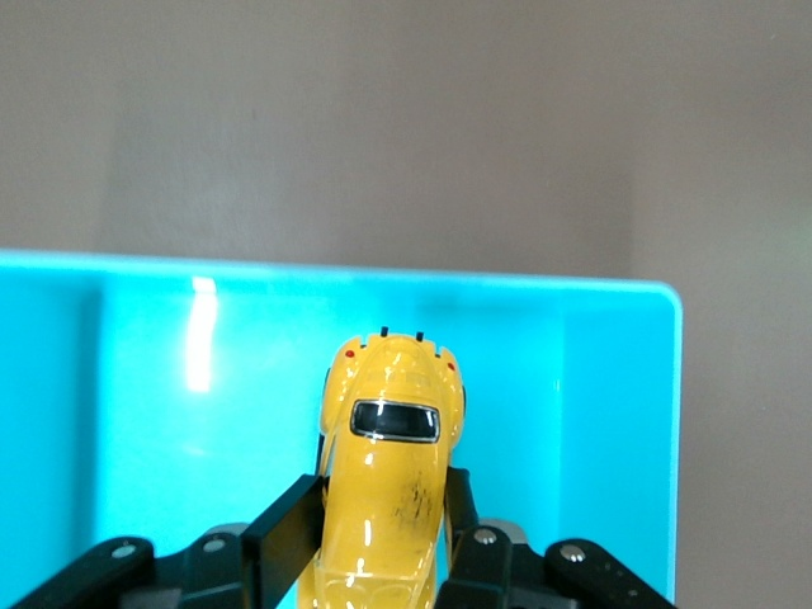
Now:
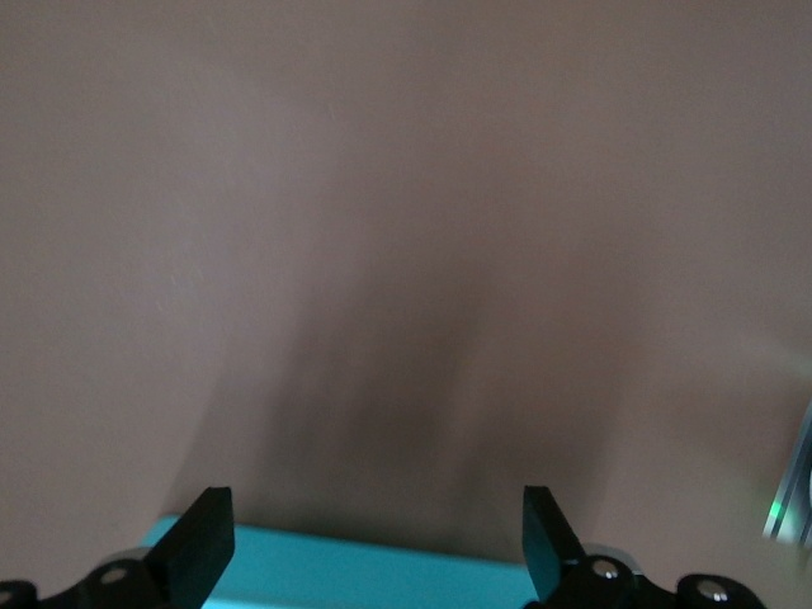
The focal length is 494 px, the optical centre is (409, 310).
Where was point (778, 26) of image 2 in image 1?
out of view
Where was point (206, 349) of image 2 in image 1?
[90, 72]
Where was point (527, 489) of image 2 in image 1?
on the gripper
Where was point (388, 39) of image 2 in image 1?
out of view
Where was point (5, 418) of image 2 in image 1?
out of view
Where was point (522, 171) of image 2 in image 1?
out of view
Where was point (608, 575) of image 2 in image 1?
on the gripper
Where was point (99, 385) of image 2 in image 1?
out of view
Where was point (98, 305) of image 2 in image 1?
out of view
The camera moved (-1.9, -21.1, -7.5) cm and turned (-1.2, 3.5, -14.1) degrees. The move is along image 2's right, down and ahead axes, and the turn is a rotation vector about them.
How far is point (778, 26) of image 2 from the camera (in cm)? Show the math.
Same point in image 1: out of view, so can't triangulate
Estimated depth: about 43.6 cm
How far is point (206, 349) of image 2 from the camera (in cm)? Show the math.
Same point in image 1: (90, 72)
Lens distortion: small
With the camera's turn undone = (90, 72) rotated by (1.2, -3.5, 14.1) degrees = (115, -29)
Shift in y = -29 - 349 = -378 px
Pixels from centre = -29 - 310 = -339 px
Depth = (focal length * move down - pixels from centre * move ahead) / shift = (494 * (-21.1) - (-339) * (-7.5)) / (-378) = (-10423.4 - 2542.5) / (-378) = -12965.9 / (-378) = 34.3 cm
